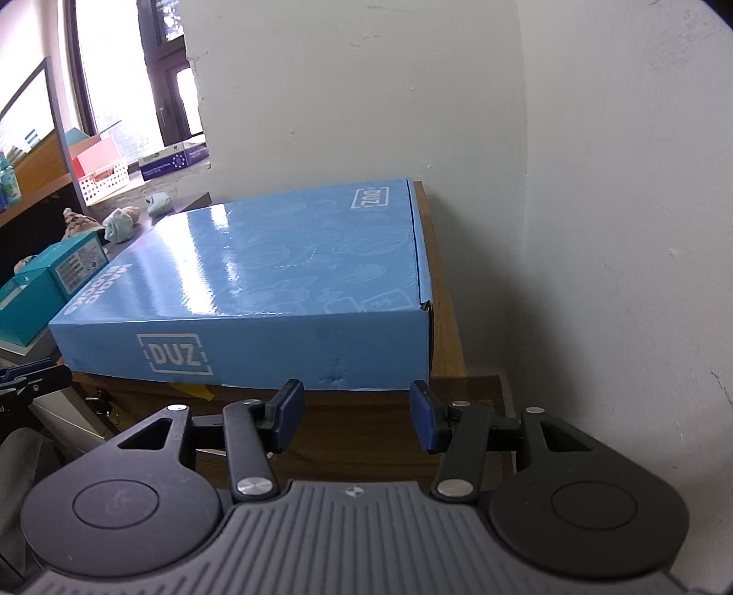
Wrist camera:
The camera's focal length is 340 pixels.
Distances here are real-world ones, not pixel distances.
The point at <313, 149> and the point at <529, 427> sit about 22.2in from each other.
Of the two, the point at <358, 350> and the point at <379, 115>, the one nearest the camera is the point at <358, 350>.
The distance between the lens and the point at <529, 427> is 2.9in.
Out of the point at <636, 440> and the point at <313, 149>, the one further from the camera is the point at <313, 149>.
